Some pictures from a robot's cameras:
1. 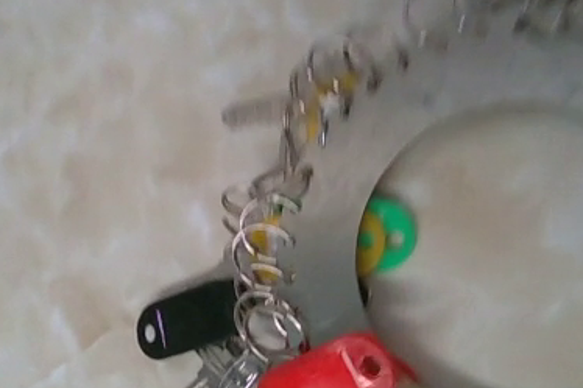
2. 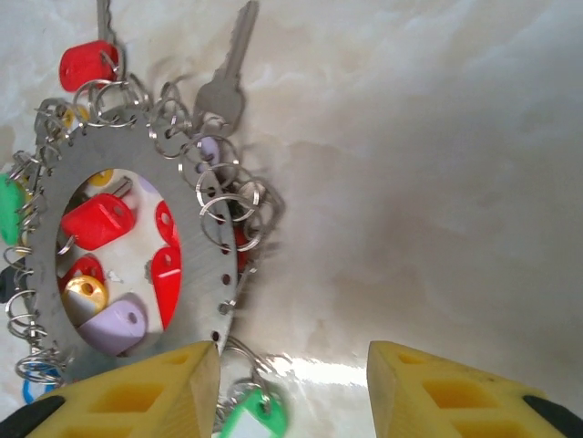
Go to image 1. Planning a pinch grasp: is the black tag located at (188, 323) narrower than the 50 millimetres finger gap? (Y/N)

Y

